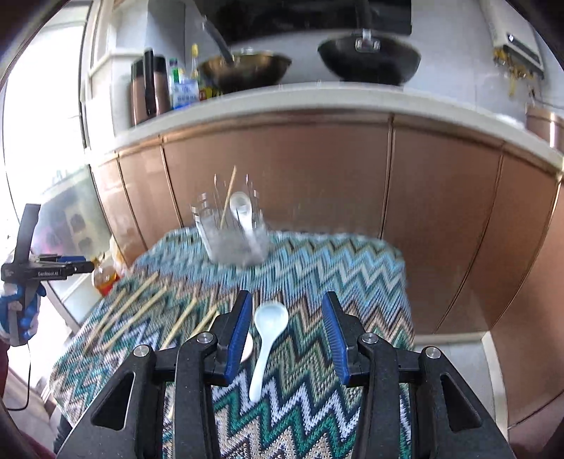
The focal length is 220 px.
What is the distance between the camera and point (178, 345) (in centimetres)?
28.0

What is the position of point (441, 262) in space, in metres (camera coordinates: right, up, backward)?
(0.411, -0.058, -0.473)

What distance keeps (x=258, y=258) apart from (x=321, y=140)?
27.0 centimetres

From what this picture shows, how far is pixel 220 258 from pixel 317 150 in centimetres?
30.4

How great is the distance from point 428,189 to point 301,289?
34.5 centimetres

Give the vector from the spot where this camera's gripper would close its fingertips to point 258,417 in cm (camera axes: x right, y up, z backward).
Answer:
(-3.5, -17.2, -6.3)

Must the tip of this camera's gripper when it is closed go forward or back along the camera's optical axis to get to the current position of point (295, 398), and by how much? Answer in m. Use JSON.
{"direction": "forward", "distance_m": 0.085}

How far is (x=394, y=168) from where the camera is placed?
393mm

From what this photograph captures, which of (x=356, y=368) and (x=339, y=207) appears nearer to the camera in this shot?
(x=356, y=368)

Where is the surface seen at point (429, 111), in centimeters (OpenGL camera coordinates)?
(27.5, 24.8, -29.7)

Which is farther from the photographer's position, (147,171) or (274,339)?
(147,171)

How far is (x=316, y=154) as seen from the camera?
0.42 metres

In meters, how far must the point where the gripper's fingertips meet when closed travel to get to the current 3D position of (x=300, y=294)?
0.24

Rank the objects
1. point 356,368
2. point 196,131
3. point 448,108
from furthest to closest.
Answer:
point 196,131 → point 448,108 → point 356,368

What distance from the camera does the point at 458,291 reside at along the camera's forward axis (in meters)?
0.50

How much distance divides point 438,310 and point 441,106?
1.973 feet

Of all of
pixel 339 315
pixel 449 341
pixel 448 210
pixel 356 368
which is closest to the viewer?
pixel 356 368

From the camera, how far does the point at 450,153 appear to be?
333mm

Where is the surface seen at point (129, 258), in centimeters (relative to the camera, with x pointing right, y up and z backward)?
(-77.7, -8.9, -86.7)

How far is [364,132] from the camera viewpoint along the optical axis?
1.216ft

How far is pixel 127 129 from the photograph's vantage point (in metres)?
0.54

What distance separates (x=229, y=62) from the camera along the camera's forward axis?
45.3 centimetres

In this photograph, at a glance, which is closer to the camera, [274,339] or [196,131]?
[274,339]

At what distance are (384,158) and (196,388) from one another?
457 millimetres

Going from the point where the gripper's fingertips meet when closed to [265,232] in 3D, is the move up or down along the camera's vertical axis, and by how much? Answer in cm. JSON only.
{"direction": "up", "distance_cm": 5.2}

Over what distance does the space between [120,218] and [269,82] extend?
2.602ft

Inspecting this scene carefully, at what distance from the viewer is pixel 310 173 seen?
45.1 centimetres
